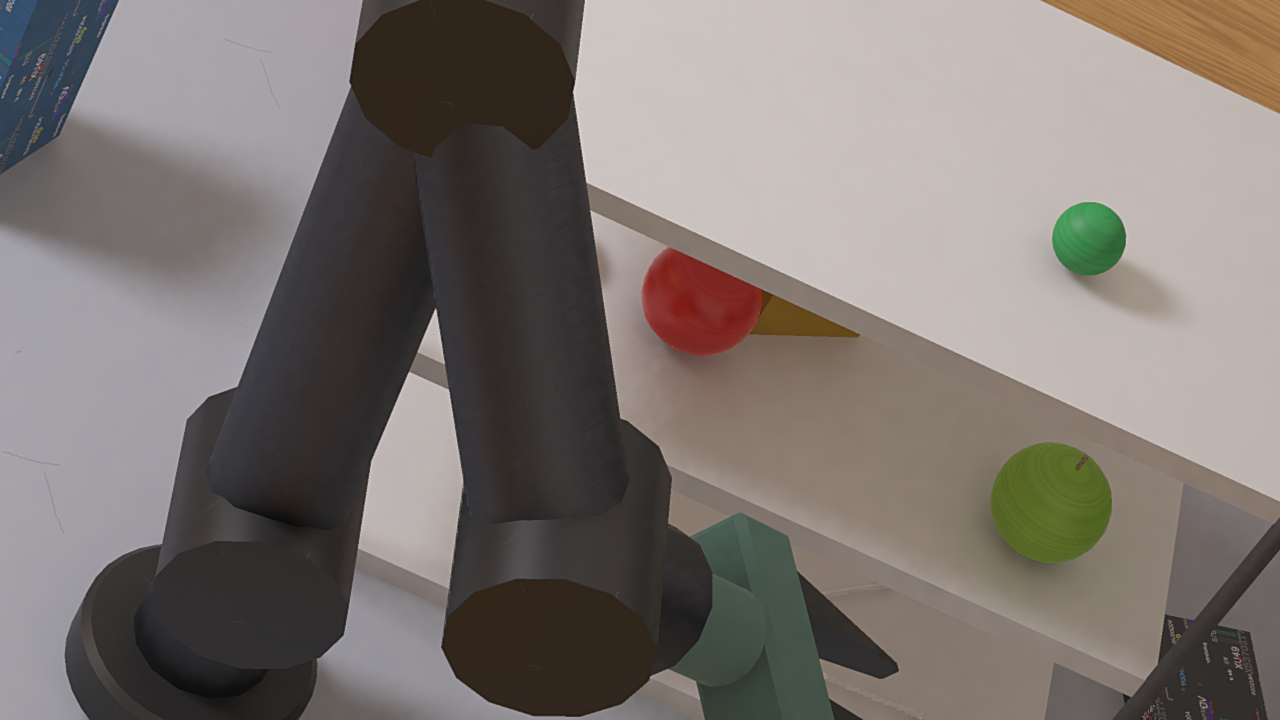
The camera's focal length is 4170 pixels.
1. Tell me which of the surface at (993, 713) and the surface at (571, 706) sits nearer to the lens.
the surface at (571, 706)
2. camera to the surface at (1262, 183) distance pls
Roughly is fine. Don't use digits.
two hundred fifteen centimetres
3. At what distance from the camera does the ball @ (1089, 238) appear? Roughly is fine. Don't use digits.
two hundred two centimetres
